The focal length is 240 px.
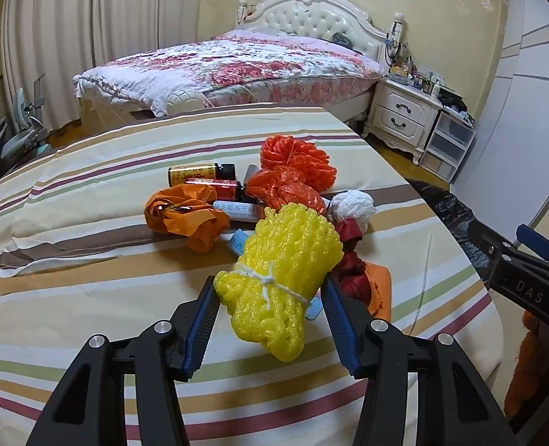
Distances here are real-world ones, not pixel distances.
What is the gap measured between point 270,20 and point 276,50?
1258mm

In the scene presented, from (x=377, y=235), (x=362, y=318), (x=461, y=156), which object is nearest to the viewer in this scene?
(x=362, y=318)

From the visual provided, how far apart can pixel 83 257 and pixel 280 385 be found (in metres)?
0.201

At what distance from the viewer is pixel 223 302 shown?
0.334 feet

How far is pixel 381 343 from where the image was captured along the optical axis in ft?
0.216

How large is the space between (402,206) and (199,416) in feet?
0.930

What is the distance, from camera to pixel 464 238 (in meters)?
0.372

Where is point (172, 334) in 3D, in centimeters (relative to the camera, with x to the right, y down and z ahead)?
(-3.5, 3.9, 6.9)

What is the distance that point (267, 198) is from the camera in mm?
191

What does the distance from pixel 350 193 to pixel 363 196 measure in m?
0.016

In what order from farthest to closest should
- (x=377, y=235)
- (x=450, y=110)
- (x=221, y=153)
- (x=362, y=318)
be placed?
(x=450, y=110) > (x=221, y=153) > (x=377, y=235) > (x=362, y=318)

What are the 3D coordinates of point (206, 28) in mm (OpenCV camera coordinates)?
(-897, -2600, 2264)

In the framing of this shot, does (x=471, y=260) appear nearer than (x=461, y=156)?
Yes

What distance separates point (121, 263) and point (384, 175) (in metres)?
0.319

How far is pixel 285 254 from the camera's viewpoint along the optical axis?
9.9 centimetres

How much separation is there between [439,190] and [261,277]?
0.502 meters

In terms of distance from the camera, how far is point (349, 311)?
8.5 cm

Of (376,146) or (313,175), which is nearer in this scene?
(313,175)

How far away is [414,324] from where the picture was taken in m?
0.157

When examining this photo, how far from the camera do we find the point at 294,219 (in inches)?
4.29

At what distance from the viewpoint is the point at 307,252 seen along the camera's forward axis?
0.330ft

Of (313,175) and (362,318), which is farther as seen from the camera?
(313,175)

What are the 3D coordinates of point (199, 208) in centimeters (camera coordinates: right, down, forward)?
(-5.5, -1.1, 16.8)
